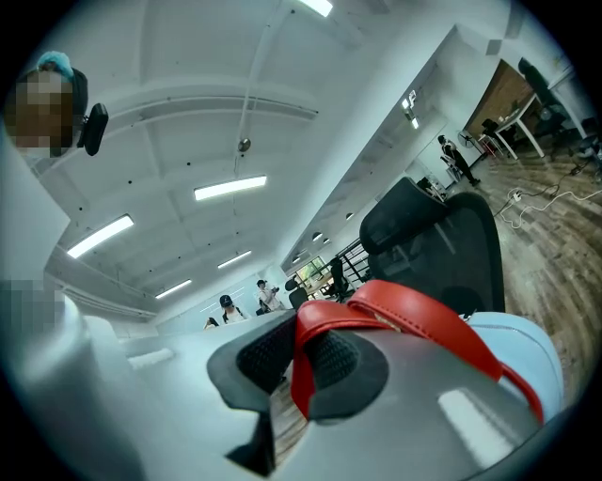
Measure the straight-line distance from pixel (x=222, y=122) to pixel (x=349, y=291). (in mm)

4429 millimeters

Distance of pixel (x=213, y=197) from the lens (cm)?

294.9 centimeters

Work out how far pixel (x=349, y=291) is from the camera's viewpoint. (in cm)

344.2 centimeters

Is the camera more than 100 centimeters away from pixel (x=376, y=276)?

no

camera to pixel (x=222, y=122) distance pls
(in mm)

1717 millimeters

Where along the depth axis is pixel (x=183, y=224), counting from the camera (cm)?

295.3 centimeters

